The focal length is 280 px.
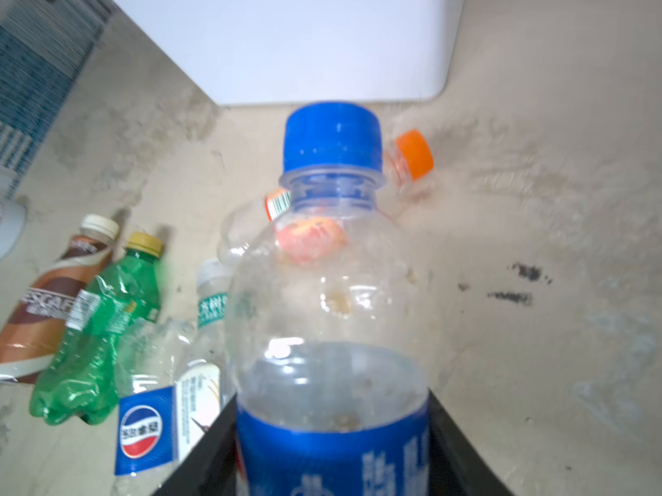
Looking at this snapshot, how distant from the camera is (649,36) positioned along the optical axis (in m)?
0.19

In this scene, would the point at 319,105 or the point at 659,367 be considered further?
the point at 659,367

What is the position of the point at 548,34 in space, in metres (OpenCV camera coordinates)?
(0.170, -0.156, 0.214)

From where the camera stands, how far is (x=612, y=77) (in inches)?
7.41

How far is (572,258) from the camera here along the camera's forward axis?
6.60 inches

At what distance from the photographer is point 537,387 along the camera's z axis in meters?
0.16

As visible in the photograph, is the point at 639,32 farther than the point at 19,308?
No

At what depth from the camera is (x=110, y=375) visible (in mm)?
243

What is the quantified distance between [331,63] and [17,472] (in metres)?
0.47

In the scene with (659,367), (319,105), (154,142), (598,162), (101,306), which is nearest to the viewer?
(319,105)

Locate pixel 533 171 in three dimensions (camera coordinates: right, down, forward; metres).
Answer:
(0.139, -0.049, 0.190)

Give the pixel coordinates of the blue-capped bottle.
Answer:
[329,279]

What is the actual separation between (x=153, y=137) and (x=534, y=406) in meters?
0.47

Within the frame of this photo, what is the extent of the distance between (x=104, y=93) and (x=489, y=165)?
1.953ft

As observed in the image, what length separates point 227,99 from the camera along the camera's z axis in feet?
1.04

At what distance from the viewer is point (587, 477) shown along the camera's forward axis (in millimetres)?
140

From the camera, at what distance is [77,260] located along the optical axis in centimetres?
29.3

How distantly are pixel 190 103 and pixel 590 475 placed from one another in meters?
0.48
